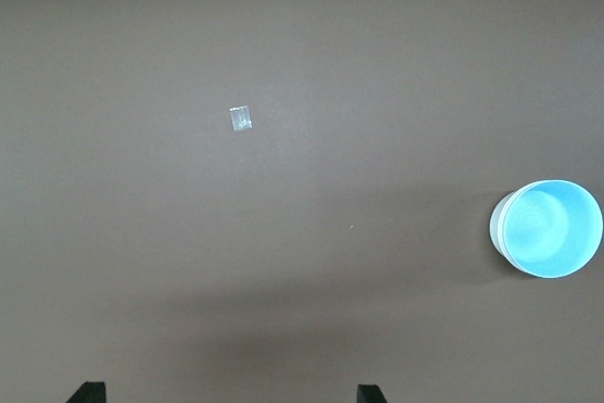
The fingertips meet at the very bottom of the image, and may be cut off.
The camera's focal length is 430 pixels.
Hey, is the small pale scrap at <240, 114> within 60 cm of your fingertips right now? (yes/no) Yes.
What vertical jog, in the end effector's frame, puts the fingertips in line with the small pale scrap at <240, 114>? Up 17.8 cm.
